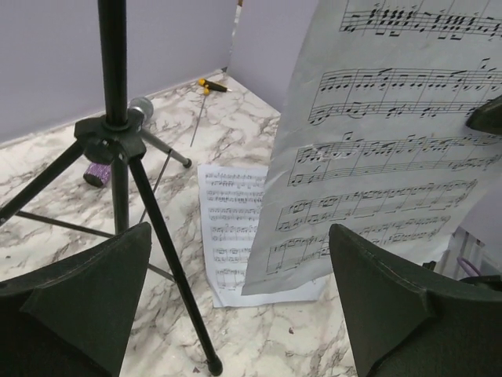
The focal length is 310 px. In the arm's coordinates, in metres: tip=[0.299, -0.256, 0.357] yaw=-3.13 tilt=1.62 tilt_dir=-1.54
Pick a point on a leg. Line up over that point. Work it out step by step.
Leg: pixel (215, 365)
Going straight down, the gripper lands: below the picture
Error right in the picture ≈ 0.044 m
Error up in the picture ≈ 0.018 m
Picture right, in the arm's axes = (cos(yaw), sin(yaw)) = (cos(-3.13), sin(-3.13)) = (-1.000, -0.012)
Picture up, in the arm's axes = (-sin(yaw), cos(yaw)) = (0.012, -1.000)
Move = error right × picture right + error up × picture up = 0.044 × (-1.000, -0.012) + 0.018 × (0.012, -1.000) = (-0.044, -0.019) m
Target = tip + move = (0.299, -0.256) + (-0.044, -0.019) = (0.255, -0.275) m
Length of the move = √((-0.044)² + (-0.019)²) = 0.048 m
Lined up before moving (within 0.02 m)? 0.048 ≥ 0.02, so no
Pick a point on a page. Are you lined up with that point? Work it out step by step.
Page: pixel (377, 155)
Going straight down, the gripper lands: below the picture
Error right in the picture ≈ 0.078 m
Error up in the picture ≈ 0.054 m
Picture right, in the arm's axes = (cos(yaw), sin(yaw)) = (cos(-3.13), sin(-3.13)) = (-1.000, -0.012)
Picture up, in the arm's axes = (-sin(yaw), cos(yaw)) = (0.012, -1.000)
Move = error right × picture right + error up × picture up = 0.078 × (-1.000, -0.012) + 0.054 × (0.012, -1.000) = (-0.077, -0.055) m
Target = tip + move = (0.299, -0.256) + (-0.077, -0.055) = (0.222, -0.311) m
Length of the move = √((-0.077)² + (-0.055)²) = 0.095 m
Lined up (within 0.02 m)? 0.095 ≥ 0.02, so no
